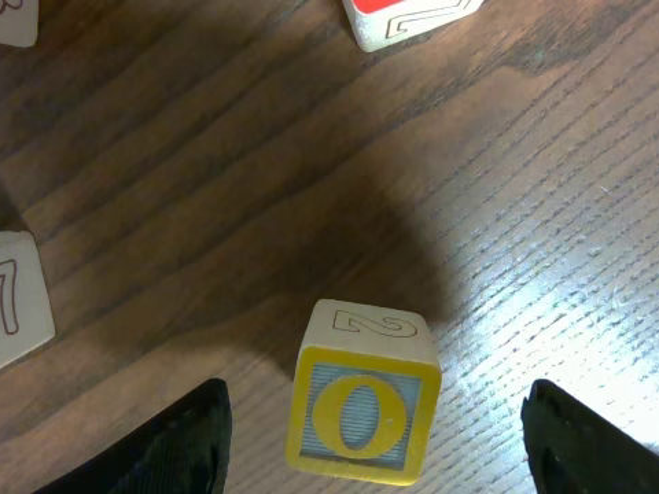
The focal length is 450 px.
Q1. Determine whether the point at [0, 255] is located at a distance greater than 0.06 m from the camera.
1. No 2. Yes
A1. 2

